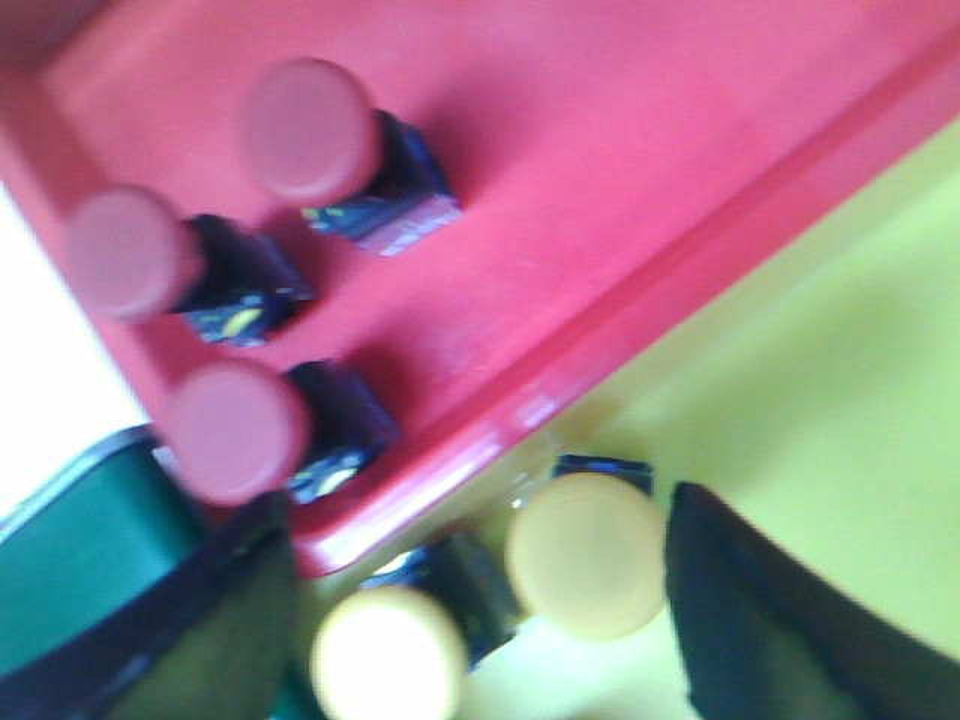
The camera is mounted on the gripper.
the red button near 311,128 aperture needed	36 millimeters
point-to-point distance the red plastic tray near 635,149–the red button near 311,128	112 millimeters
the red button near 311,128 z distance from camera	192 millimeters
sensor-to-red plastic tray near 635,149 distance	249 millimeters
